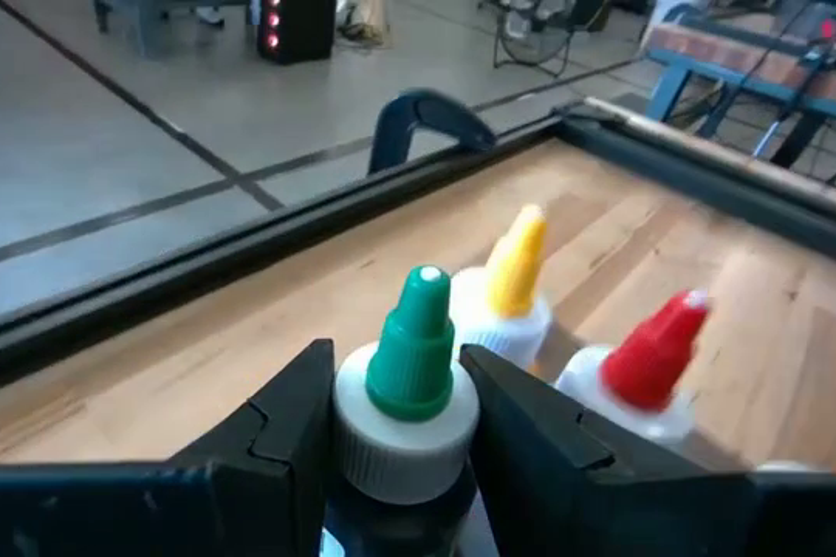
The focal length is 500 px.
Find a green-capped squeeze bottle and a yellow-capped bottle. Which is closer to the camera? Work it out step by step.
Green-capped squeeze bottle: at (409, 386), depth ≈ 8.1 cm
Yellow-capped bottle: at (513, 279), depth ≈ 12.4 cm
Depths: 8.1 < 12.4
Closer to the camera: green-capped squeeze bottle
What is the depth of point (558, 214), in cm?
37.8
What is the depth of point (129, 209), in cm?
171.4
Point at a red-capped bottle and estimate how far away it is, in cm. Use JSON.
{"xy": [647, 355], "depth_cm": 10.3}
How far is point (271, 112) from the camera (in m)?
2.558
